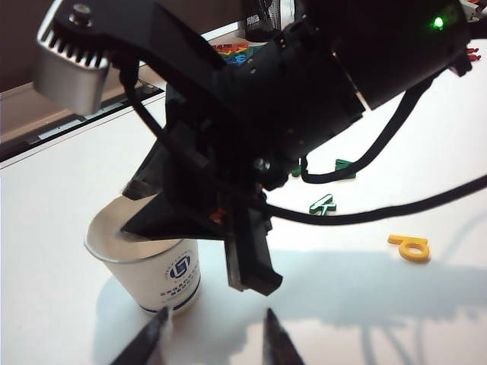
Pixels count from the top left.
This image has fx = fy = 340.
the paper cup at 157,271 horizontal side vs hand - left
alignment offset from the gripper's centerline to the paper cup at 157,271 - 52 millimetres to the left and 80 millimetres down
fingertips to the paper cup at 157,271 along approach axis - 104 millimetres
